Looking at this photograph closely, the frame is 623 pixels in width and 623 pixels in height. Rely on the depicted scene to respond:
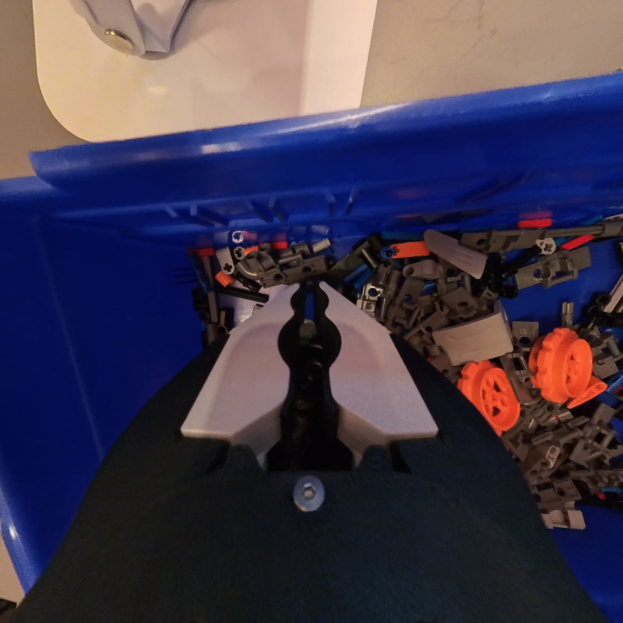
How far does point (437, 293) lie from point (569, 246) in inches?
2.80

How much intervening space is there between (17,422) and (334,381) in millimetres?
88

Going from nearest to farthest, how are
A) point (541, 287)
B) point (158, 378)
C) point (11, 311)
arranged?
point (11, 311)
point (158, 378)
point (541, 287)

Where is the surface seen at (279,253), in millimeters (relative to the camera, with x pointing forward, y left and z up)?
(143, 17, 32)

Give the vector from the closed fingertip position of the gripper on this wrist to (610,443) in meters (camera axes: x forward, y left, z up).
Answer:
(0.008, -0.183, -0.096)

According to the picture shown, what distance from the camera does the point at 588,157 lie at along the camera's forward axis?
0.06 metres

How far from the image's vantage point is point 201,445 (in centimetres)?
6.1

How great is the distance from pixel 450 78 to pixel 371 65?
1.61 inches

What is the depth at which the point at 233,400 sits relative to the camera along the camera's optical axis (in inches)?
2.79

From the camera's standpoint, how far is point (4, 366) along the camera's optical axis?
2.72 inches

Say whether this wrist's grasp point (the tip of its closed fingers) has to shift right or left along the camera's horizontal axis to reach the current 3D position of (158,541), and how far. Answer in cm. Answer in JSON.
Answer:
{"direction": "left", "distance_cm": 2.5}

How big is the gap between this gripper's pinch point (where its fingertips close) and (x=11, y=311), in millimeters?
116

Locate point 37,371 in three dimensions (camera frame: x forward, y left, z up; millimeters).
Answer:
(76, 80, -17)

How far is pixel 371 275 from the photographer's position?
0.472 feet

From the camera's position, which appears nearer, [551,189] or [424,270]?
[551,189]

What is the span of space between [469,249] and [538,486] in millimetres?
161

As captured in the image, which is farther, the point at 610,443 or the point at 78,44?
the point at 610,443

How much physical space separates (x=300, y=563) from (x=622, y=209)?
6.84 inches

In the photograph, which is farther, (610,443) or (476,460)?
(610,443)

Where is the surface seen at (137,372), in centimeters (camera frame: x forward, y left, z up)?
(11.1, 7.4, -2.6)

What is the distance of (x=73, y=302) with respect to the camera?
8.7 centimetres

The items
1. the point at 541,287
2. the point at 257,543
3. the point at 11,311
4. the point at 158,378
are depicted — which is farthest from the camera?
the point at 541,287

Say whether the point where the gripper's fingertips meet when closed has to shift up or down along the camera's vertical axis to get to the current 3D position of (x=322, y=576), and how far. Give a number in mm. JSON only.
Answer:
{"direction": "down", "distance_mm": 56}

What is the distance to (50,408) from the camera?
0.08 metres

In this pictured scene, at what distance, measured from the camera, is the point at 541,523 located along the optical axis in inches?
1.91

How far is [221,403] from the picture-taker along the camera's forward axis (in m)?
0.07

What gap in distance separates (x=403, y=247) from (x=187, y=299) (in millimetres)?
122
